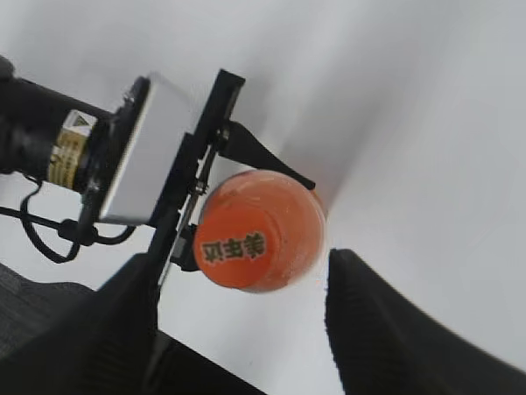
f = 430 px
Q: Tell me where the bottle is, measured from the fingertips: x, y, z in centimetres, camera axes x right, y down, z forward.
A: 0.6, -1.5, 2.3
Q: Give the label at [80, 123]'s location relative to the fingertip point as (x, y, z) in centimetres; axes follow the camera with x right, y down, z forward.
A: -9.7, -6.7, 13.0
